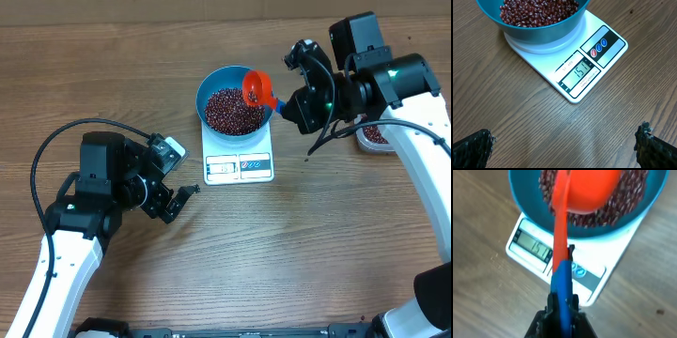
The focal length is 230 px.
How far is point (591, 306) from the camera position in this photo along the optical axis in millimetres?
317

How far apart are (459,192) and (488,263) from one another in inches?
5.43

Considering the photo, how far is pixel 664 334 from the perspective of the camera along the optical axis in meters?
0.29

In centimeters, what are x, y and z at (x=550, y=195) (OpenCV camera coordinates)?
(-1.8, -7.3, 27.8)

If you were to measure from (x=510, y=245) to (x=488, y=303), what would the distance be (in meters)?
0.10

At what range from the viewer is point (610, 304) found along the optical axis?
31.0cm

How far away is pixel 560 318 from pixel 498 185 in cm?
33.3

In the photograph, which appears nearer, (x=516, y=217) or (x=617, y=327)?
(x=617, y=327)

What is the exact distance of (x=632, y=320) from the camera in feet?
0.99

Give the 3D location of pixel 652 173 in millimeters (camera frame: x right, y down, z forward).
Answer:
(96, -88, 242)

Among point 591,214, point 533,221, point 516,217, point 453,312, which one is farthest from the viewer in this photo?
point 453,312

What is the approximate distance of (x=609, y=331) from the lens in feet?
1.01

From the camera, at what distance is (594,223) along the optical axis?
10.50 inches

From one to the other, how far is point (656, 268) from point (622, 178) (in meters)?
0.12

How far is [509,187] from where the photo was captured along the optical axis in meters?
0.36

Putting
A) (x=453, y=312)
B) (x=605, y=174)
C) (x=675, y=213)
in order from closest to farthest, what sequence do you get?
(x=605, y=174), (x=675, y=213), (x=453, y=312)

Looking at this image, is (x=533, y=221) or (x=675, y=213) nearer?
(x=533, y=221)

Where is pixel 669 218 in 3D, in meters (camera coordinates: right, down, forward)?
(0.136, -0.047, 0.290)

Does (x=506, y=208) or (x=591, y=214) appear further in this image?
(x=506, y=208)

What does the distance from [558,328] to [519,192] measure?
20.0 centimetres

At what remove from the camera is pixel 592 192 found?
147mm

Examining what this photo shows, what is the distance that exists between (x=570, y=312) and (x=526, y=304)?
0.888ft

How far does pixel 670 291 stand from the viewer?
28.8 cm
